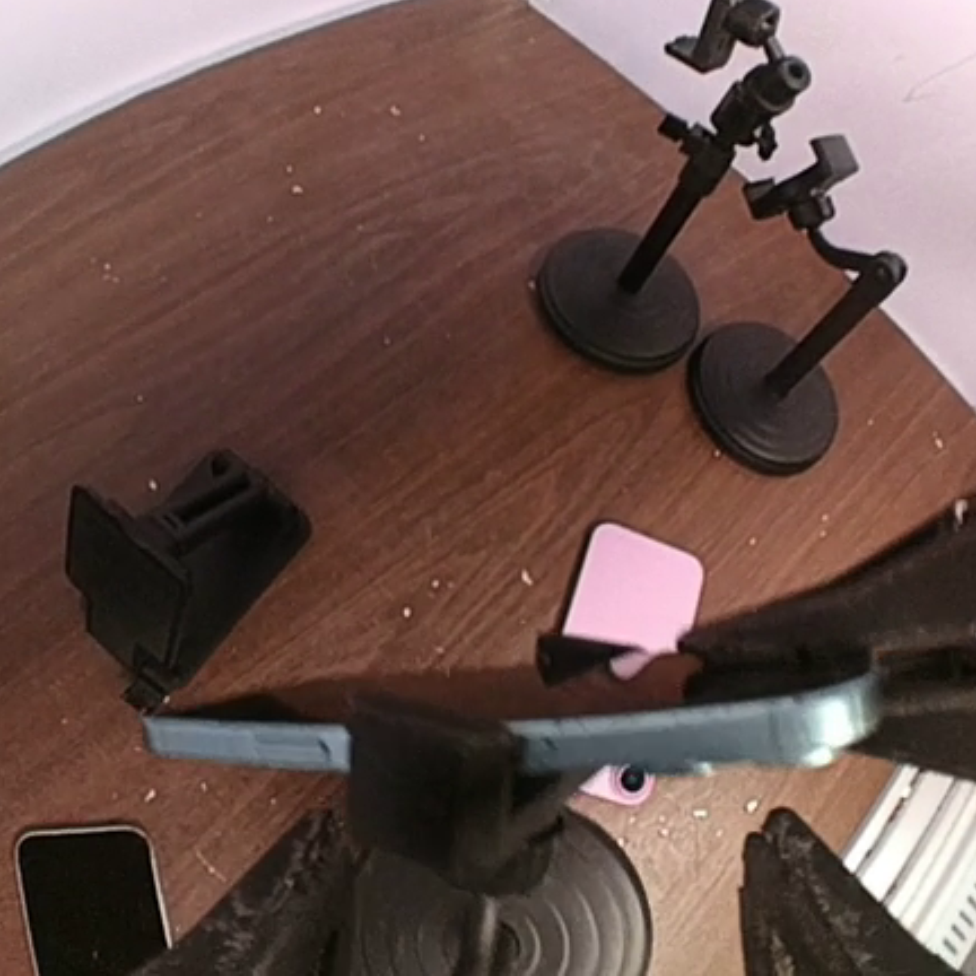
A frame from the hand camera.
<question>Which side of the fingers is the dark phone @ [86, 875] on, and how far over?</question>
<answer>left by 212 mm</answer>
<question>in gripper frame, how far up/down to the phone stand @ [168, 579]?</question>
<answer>down by 65 mm</answer>
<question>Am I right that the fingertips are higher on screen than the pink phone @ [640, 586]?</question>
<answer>no</answer>
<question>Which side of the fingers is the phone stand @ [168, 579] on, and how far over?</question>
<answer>left by 145 mm</answer>
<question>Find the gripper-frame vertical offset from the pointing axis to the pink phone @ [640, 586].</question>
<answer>down by 148 mm</answer>
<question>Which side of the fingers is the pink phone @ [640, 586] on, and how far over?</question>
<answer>right by 51 mm</answer>
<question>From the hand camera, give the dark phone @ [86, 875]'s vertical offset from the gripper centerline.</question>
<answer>down by 201 mm</answer>
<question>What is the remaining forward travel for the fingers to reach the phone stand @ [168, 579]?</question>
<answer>158 mm</answer>
